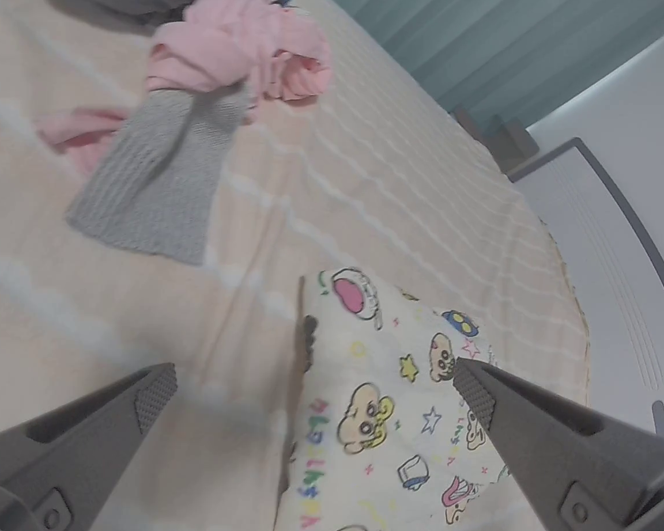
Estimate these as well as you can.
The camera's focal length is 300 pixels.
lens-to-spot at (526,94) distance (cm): 128
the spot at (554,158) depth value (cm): 122
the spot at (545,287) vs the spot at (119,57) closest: spot at (119,57)
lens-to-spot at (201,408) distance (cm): 16
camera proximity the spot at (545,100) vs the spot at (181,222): spot at (181,222)
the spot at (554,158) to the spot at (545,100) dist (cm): 38
